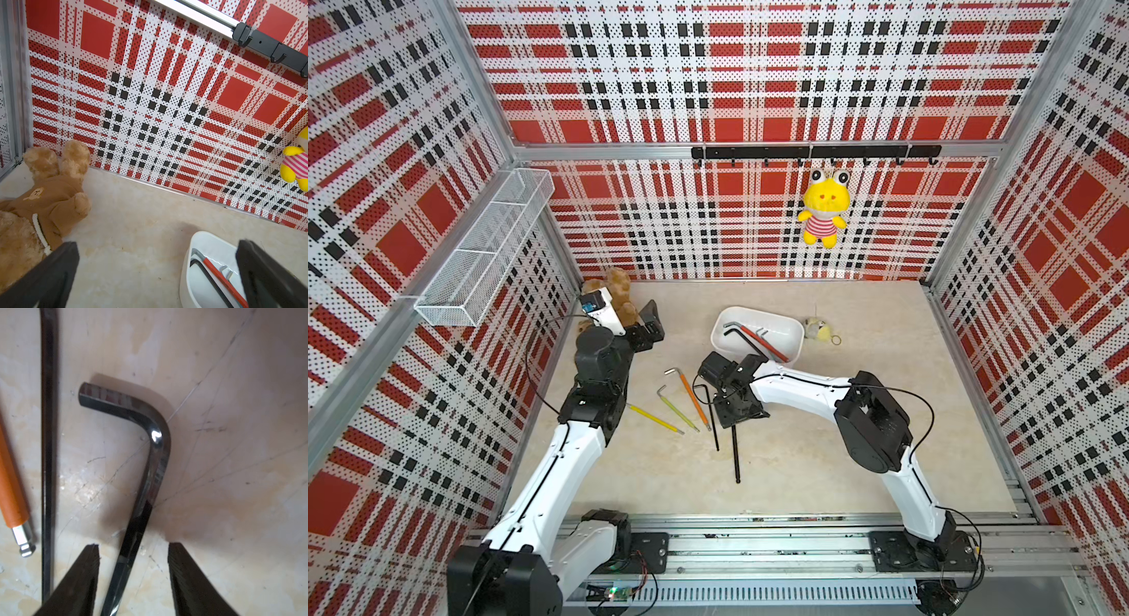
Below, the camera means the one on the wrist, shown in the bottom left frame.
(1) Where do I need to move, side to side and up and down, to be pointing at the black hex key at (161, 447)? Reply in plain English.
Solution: 0.6 in to the right and 2.2 in up.
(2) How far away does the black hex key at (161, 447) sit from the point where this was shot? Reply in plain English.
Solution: It's roughly 3.3 in from the lens.
